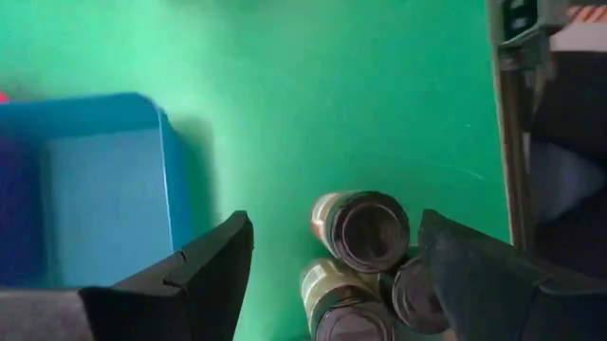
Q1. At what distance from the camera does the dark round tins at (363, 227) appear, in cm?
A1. About 16.1 cm.

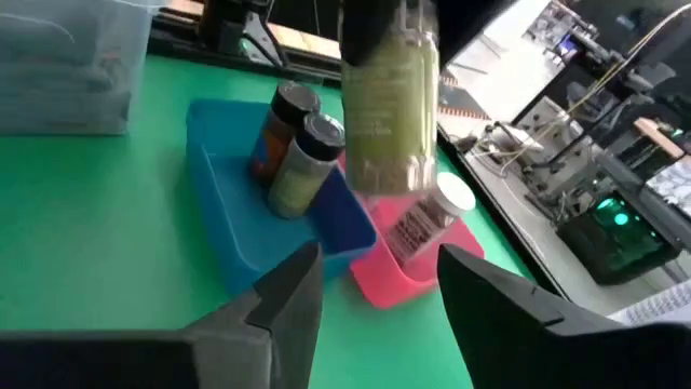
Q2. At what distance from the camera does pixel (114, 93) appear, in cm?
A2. About 29.7 cm.

